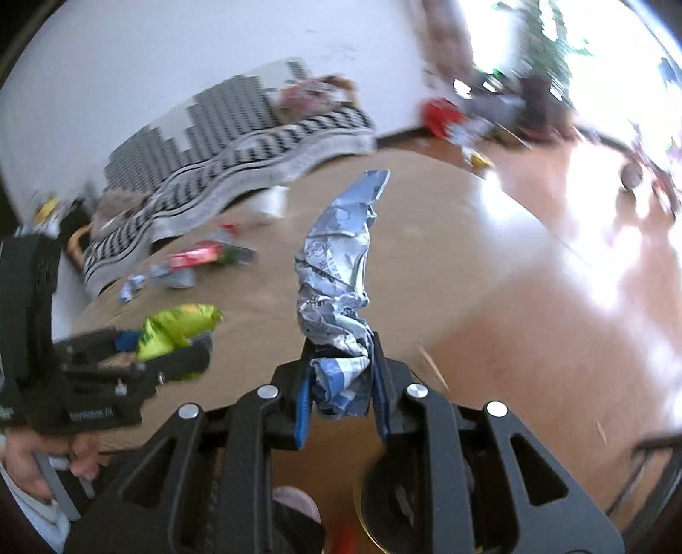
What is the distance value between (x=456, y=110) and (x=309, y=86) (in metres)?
1.412

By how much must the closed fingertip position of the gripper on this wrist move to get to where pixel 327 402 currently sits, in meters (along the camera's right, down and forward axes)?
(-0.007, 0.013, -0.033)

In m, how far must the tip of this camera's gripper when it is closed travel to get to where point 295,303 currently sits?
0.187

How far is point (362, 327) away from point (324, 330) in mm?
16

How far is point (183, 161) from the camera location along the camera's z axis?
1224 mm

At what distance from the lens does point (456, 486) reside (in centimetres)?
3.9

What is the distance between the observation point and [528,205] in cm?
102.5

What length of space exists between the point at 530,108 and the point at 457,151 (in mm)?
935

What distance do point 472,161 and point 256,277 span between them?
161.0 centimetres

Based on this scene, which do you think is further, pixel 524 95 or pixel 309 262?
pixel 524 95

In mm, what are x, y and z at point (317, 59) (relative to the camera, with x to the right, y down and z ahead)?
(-176, -1550, 1361)

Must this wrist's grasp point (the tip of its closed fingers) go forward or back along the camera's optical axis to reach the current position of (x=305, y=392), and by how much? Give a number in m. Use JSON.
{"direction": "back", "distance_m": 0.047}

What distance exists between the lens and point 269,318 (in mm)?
301

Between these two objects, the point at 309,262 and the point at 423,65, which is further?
the point at 423,65

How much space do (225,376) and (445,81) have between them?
105.42 inches

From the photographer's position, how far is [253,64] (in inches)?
46.79

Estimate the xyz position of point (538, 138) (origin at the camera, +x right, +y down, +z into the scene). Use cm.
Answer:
(165.8, -118.4, 149.5)

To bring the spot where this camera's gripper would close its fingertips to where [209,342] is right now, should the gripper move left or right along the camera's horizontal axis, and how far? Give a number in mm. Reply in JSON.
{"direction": "left", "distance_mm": 86}

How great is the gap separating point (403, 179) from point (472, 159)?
1.314 metres

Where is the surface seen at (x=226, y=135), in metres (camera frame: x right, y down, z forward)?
(-0.679, -0.842, 1.262)

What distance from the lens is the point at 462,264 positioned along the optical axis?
0.914 feet

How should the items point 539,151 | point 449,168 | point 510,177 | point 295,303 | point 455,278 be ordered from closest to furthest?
point 455,278 → point 295,303 → point 449,168 → point 510,177 → point 539,151

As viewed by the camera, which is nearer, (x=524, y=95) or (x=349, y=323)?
(x=349, y=323)

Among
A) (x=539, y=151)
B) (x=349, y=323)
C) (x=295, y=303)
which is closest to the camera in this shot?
(x=349, y=323)

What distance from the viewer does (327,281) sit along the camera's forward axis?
11.0 centimetres

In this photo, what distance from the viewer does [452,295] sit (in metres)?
0.254

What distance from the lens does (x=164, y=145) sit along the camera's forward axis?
1158 millimetres
